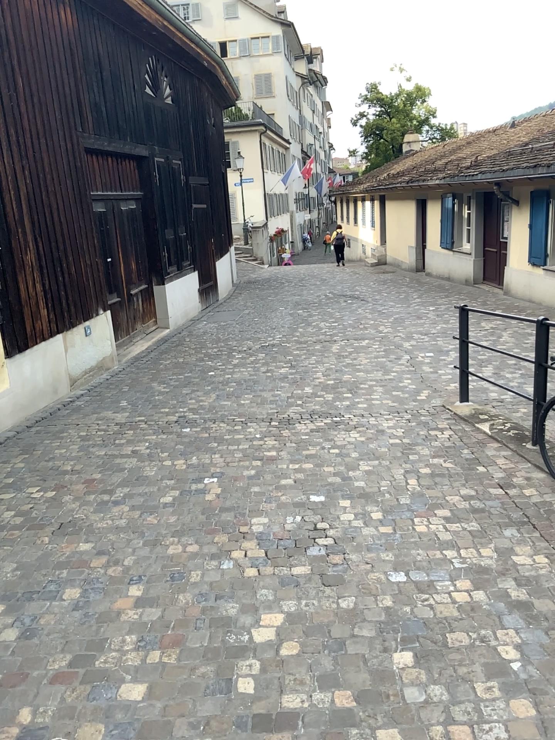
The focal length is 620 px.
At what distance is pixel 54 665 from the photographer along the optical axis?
2479mm

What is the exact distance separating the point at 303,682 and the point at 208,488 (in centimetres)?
204

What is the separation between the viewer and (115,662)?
8.15 ft

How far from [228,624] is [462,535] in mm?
1425

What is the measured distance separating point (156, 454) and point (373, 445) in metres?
1.75

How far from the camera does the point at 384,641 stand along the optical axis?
2.51 m

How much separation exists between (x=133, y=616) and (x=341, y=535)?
123 centimetres

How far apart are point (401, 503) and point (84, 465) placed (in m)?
2.49

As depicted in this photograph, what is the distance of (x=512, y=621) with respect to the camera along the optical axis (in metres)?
2.60

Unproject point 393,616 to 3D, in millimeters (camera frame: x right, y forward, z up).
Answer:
(510, 2688, -1107)

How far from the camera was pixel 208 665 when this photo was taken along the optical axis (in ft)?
8.00

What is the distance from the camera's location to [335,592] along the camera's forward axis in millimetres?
2896

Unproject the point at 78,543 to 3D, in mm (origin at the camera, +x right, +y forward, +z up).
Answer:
(-1138, 3539, -1043)

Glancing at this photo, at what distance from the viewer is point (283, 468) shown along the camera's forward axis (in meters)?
4.53

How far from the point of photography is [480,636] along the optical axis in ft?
8.25

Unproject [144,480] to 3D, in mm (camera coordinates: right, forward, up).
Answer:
(-952, 4453, -853)

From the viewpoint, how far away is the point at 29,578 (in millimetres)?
3186
